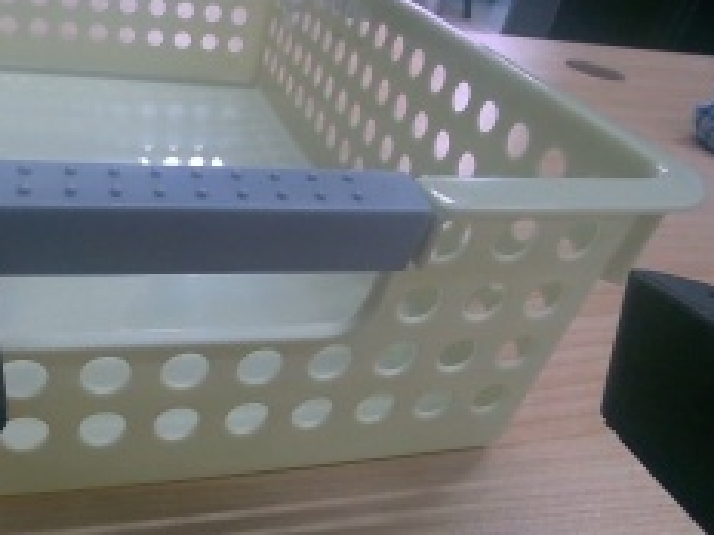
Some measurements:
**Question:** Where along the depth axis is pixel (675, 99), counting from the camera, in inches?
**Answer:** Around 22.1 in.

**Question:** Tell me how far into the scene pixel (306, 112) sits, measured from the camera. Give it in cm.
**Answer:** Around 31.1 cm.

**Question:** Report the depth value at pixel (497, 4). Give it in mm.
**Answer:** Around 2643 mm.

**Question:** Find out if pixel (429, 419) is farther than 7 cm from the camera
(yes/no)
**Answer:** Yes.

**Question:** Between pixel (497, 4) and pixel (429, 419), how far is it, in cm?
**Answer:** Around 273.0 cm.

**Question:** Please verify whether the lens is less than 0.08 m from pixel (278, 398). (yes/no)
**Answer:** No.

